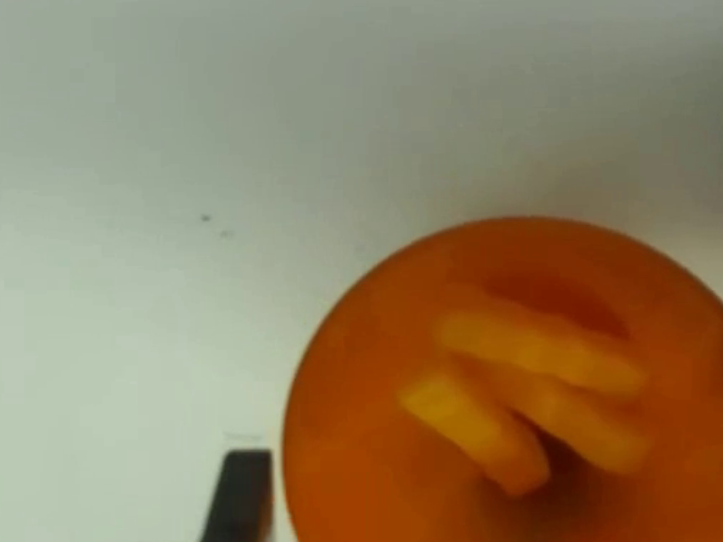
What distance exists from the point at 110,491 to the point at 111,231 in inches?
2.68

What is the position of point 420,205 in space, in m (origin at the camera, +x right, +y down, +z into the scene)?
(0.013, -0.014, 0.236)

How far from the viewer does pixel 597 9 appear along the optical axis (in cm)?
22.1

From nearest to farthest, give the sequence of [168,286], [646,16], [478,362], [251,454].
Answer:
[251,454] < [478,362] < [646,16] < [168,286]

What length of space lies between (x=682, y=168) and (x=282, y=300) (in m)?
0.094

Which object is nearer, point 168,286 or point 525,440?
point 525,440

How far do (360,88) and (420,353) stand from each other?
0.085m

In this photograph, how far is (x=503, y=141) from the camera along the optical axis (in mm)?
230

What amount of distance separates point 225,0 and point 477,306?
0.107 meters

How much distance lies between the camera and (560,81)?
0.739ft

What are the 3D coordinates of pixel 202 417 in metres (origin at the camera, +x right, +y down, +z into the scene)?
(-0.039, 0.037, 0.256)

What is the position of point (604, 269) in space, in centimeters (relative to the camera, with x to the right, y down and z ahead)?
(3.8, 0.0, 16.4)

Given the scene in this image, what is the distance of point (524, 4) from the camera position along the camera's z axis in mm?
223

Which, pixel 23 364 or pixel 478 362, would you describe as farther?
pixel 23 364

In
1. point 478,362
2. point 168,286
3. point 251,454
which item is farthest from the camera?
point 168,286

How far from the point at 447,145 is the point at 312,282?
4.4 cm

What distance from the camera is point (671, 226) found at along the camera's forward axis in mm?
227

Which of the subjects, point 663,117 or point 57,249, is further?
point 57,249

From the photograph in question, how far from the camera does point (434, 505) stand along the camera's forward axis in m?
0.178

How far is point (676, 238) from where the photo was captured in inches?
8.94

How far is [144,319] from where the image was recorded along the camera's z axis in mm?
254

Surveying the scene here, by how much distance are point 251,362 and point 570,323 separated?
4.13 inches

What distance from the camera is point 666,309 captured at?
6.44 inches
